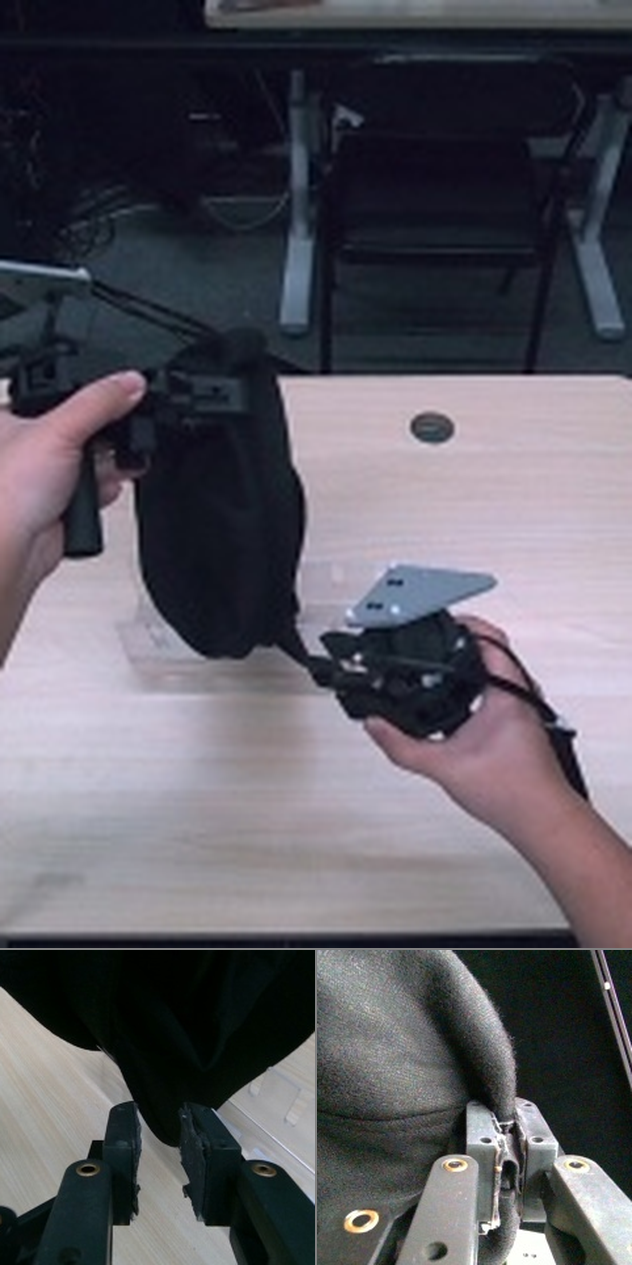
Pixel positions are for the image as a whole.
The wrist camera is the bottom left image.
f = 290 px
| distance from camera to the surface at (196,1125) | 91mm |
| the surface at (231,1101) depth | 289mm |
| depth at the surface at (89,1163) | 72mm |
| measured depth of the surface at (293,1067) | 321mm |
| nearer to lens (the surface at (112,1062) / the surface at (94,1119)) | the surface at (94,1119) |
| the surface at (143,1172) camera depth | 246mm |
